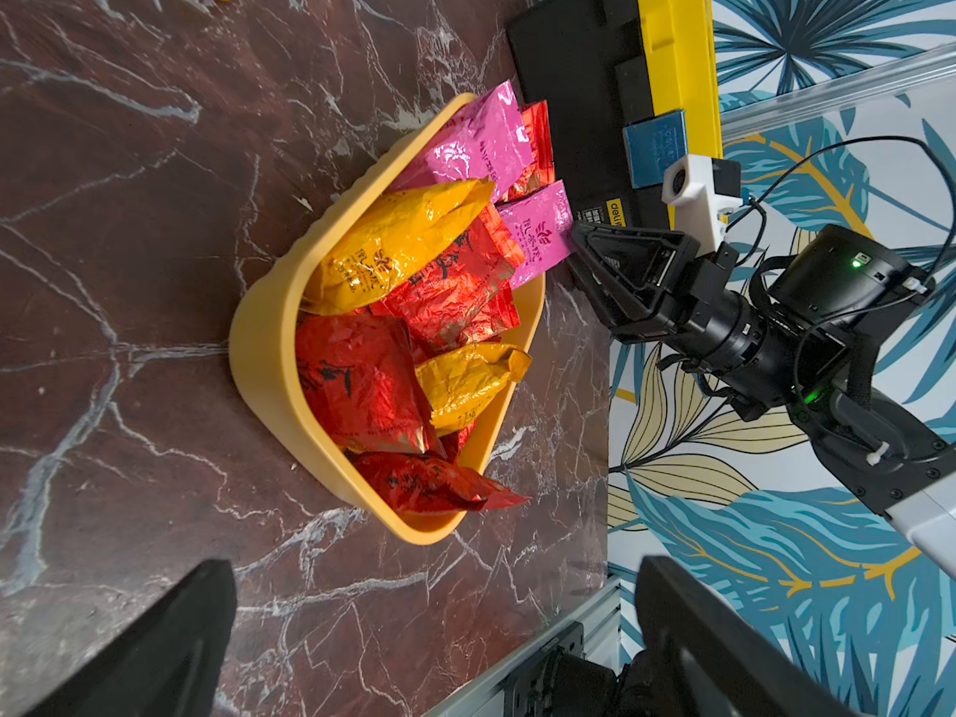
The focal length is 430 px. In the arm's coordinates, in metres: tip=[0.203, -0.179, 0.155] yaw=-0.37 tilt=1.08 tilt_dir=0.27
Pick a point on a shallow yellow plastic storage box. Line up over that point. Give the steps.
Shallow yellow plastic storage box: at (263, 324)
Going straight down, the gripper lands at: (144, 483)
Error right in the image ≈ 0.020 m
Error up in the image ≈ 0.060 m
Image right, in the arm's axes = (cos(yaw), sin(yaw)) = (cos(-0.37), sin(-0.37)) = (0.932, -0.362)
Image up, in the arm's axes = (-sin(yaw), cos(yaw)) = (0.362, 0.932)
Move = error right × image right + error up × image up = 0.020 × (0.932, -0.362) + 0.060 × (0.362, 0.932) = (0.040, 0.049) m
New position = tip + move = (0.203, -0.179) + (0.040, 0.049) = (0.243, -0.130) m
Distance to move = √(0.040² + 0.049²) = 0.063 m
Lined up before moving (within 0.02 m)? 0.063 ≥ 0.02, so no
